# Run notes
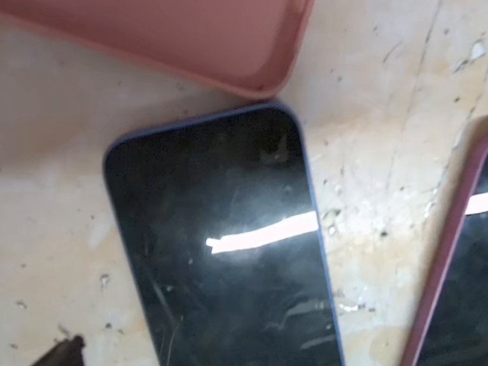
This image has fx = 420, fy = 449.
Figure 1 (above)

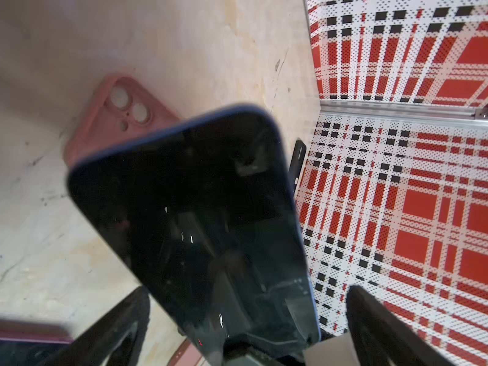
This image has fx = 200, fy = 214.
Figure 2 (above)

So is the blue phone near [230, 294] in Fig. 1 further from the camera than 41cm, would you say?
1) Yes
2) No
2) No

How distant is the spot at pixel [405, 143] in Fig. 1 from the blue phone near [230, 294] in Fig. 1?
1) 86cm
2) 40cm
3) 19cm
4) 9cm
4) 9cm

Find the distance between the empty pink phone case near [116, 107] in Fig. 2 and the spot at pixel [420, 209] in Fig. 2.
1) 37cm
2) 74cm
2) 74cm

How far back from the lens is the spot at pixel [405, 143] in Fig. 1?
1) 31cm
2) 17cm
2) 17cm

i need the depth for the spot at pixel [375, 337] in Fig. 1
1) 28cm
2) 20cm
2) 20cm

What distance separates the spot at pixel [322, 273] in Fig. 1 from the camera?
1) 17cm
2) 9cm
1) 17cm

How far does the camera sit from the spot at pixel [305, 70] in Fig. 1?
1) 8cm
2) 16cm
2) 16cm

